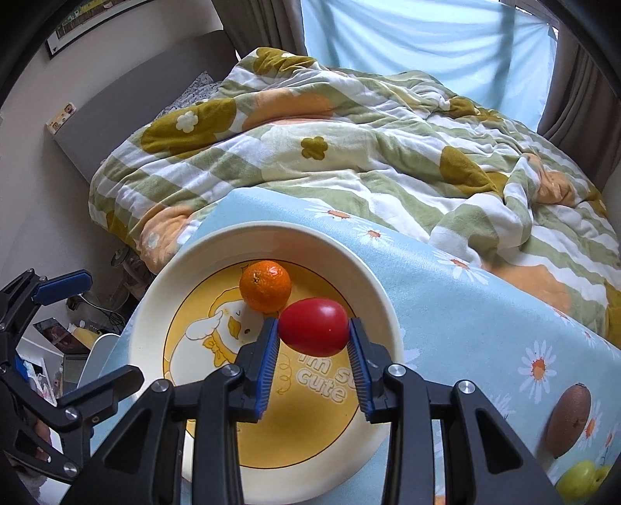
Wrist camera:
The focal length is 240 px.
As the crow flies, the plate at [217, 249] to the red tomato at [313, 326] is 11.8cm.
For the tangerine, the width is 3.7cm.
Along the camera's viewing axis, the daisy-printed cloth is 16.0cm out.
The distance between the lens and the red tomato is 10.8cm.
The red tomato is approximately 3.5cm in width.
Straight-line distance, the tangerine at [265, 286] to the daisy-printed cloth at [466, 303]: 15.5cm.
